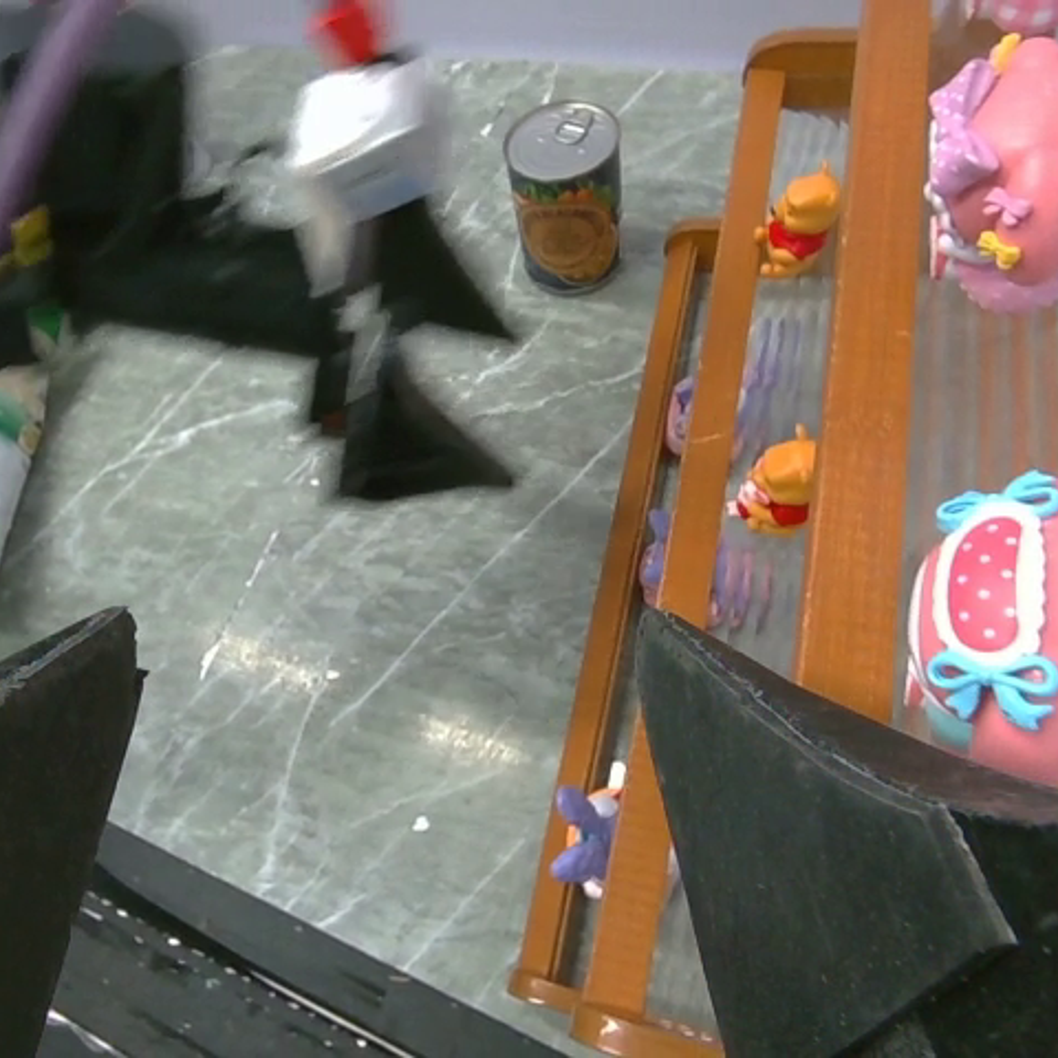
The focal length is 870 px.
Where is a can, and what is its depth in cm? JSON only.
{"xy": [563, 148], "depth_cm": 55.3}
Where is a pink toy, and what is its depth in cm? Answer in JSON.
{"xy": [1003, 605], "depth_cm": 14.3}
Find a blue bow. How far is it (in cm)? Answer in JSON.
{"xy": [951, 671], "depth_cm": 14.8}
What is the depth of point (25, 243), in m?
0.309
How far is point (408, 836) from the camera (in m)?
0.484
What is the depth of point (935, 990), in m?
0.065
